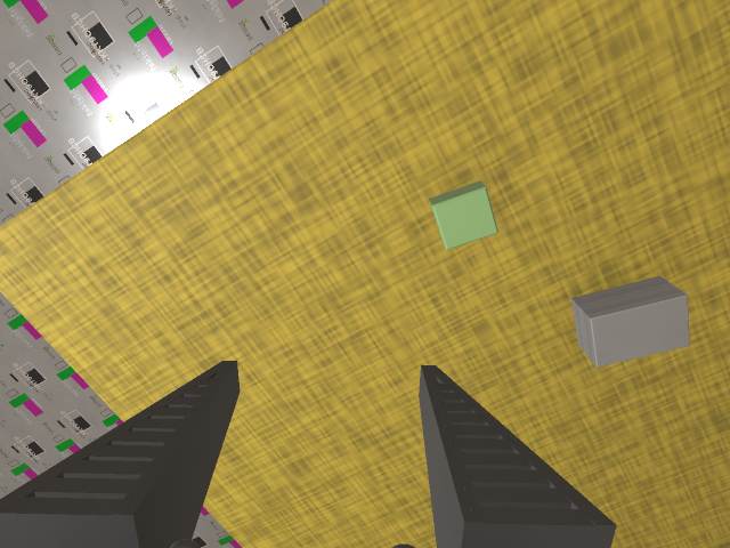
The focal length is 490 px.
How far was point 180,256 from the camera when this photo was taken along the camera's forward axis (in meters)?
0.405

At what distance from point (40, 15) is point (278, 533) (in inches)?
38.67

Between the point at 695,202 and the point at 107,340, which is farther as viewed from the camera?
the point at 107,340

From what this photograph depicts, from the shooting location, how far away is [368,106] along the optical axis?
1.179ft

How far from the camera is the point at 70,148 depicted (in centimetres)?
98.4

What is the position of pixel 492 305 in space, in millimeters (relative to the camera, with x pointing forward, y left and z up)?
(420, -110, -27)

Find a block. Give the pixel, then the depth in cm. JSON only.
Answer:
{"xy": [464, 215], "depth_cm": 36.5}

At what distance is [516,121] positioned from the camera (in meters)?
0.363

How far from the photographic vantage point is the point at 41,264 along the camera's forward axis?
408 mm

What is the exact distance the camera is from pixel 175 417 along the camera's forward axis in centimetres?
11.2

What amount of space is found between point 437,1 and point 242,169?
0.607 feet

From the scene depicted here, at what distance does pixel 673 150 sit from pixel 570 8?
0.437 ft

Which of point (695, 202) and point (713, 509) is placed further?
point (713, 509)

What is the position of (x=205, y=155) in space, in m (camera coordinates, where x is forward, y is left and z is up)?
(0.374, 0.123, 0.091)

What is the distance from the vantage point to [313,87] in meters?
0.355

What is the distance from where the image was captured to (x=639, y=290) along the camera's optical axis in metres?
0.396

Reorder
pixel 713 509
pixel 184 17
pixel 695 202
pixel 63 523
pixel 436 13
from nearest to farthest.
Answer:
1. pixel 63 523
2. pixel 436 13
3. pixel 695 202
4. pixel 713 509
5. pixel 184 17

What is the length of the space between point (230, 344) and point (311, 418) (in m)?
0.107
